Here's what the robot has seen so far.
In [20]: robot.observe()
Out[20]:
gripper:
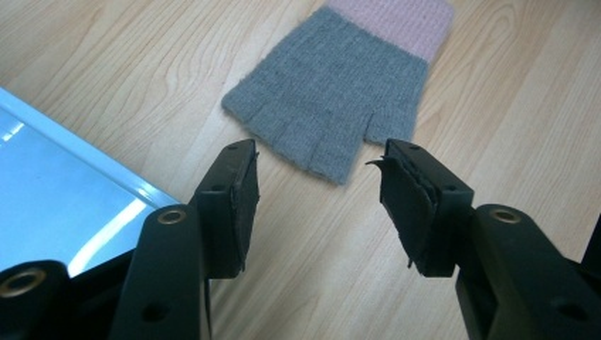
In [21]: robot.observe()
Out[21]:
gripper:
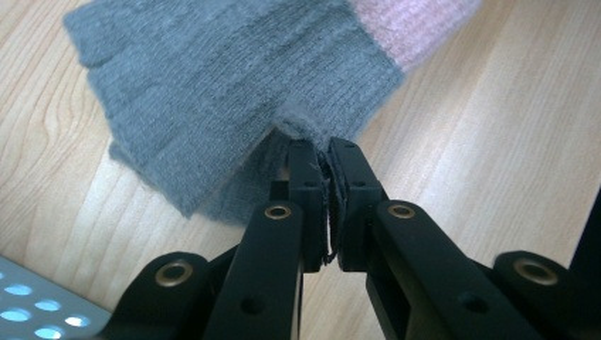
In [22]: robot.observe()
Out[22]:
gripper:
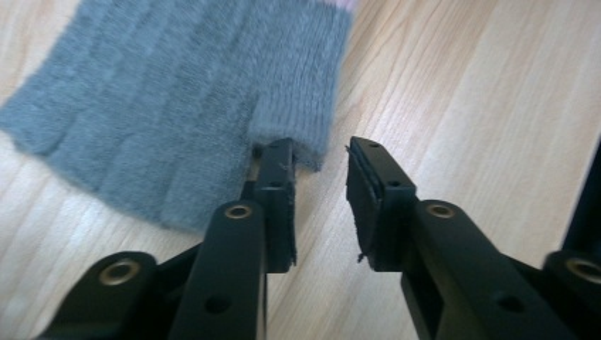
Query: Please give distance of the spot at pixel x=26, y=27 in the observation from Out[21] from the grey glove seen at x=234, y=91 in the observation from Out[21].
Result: 13.8 cm
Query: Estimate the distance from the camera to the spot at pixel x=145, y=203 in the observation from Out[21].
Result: 16.2 cm
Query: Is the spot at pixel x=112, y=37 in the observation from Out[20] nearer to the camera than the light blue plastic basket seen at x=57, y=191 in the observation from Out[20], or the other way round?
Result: the light blue plastic basket seen at x=57, y=191 in the observation from Out[20]
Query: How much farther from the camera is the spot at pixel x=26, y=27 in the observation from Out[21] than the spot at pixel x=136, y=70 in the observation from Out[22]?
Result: 5.3 cm
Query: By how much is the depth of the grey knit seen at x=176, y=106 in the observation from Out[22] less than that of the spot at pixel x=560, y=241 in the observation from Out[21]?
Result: 3.4 cm
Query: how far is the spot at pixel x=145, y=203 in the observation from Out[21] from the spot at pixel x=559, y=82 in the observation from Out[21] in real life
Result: 23.8 cm
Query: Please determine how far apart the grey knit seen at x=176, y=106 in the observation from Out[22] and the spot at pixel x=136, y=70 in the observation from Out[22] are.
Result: 2.2 cm
